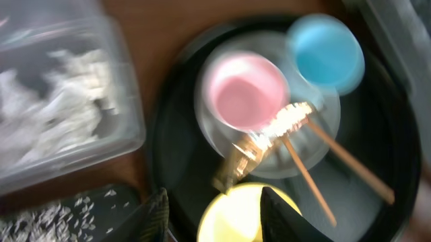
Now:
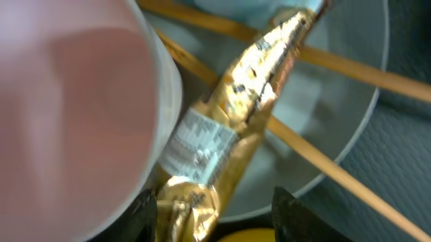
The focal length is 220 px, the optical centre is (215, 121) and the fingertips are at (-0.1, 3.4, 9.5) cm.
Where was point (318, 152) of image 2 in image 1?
[301, 163]
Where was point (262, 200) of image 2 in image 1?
[269, 174]
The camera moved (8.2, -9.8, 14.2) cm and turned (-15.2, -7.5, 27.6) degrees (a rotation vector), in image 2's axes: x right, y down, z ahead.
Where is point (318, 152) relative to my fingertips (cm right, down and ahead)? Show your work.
In image 1: (301, 163)
Lens distortion: small
With the camera's turn undone = (301, 163) rotated by (15.2, 7.5, -27.6) degrees = (333, 52)
Shift in y = 52 - 152 = -100 px
Pixels from centre = 52 - 121 = -69 px
Depth = (focal length * move down - pixels from centre * move ahead) / shift = (220 * (-9.8) - (-69) * 14.2) / (-100) = (-2156 - (-979.8)) / (-100) = -1176.2 / (-100) = 11.8 cm
Right of the camera = (x - centre x) * depth / focal length = (318 - 215) * 11.8 / 220 = 5.5 cm
Down from the camera = (y - centre y) * depth / focal length = (152 - 121) * 11.8 / 220 = 1.7 cm
From the fingertips = (right, down, depth) - fingertips = (5.5, 1.7, 11.8) - (-0.1, 3.4, 9.5) = (5.6, -1.7, 2.3) cm
Is that point where the fingertips would close? no
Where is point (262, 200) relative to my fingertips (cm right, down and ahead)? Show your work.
In image 1: (269, 174)
Lens distortion: small
With the camera's turn undone = (269, 174) rotated by (15.2, 7.5, -27.6) degrees = (304, 79)
Shift in y = 79 - 200 = -121 px
Pixels from centre = 79 - 121 = -42 px
Depth = (focal length * move down - pixels from centre * move ahead) / shift = (220 * (-9.8) - (-42) * 14.2) / (-121) = (-2156 - (-596.4)) / (-121) = -1559.6 / (-121) = 12.9 cm
Right of the camera = (x - centre x) * depth / focal length = (262 - 215) * 12.9 / 220 = 2.8 cm
Down from the camera = (y - centre y) * depth / focal length = (200 - 121) * 12.9 / 220 = 4.6 cm
From the fingertips = (right, down, depth) - fingertips = (2.8, 4.6, 12.9) - (-0.1, 3.4, 9.5) = (2.9, 1.2, 3.4) cm
Is that point where the fingertips would close? no
